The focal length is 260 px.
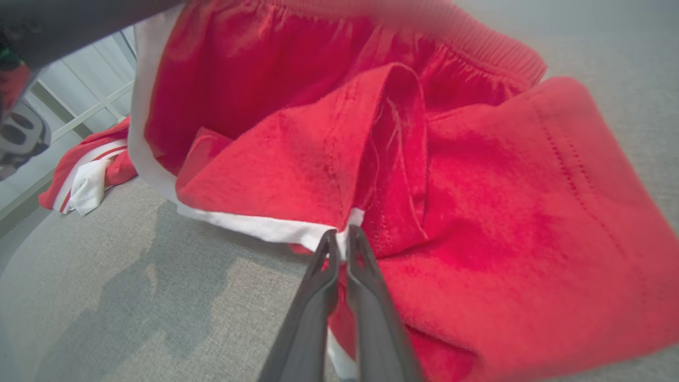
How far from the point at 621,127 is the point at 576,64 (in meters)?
0.093

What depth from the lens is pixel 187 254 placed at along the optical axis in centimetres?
19.0

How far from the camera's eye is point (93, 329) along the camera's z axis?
0.599 feet

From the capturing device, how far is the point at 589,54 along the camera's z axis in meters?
0.194

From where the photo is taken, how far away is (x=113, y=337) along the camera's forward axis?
170 mm

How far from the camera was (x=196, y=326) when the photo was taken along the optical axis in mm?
147

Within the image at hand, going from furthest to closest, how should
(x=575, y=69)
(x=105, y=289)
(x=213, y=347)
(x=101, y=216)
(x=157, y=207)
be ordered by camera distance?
(x=101, y=216) → (x=157, y=207) → (x=105, y=289) → (x=575, y=69) → (x=213, y=347)

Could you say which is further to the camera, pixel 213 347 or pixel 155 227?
pixel 155 227

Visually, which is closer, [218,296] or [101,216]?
[218,296]

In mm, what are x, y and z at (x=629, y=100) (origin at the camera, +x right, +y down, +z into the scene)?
(168, -64, 141)

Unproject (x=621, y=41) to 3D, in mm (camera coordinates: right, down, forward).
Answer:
(232, -140, 198)

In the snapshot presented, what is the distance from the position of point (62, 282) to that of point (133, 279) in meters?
0.120

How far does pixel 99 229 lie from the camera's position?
0.923 ft

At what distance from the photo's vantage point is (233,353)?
0.418 ft

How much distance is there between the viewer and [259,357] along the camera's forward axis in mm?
121

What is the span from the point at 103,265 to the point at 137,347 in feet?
0.407

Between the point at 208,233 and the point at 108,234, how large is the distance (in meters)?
0.157

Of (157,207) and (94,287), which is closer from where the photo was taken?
(94,287)

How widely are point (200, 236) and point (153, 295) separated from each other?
4.9 cm

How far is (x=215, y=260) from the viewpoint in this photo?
17.5 centimetres

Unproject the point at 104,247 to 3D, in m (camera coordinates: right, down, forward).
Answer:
(-0.231, 0.035, 0.253)

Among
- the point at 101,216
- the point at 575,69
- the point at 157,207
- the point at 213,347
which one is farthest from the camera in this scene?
the point at 101,216

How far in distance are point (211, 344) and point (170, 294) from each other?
6.0 centimetres
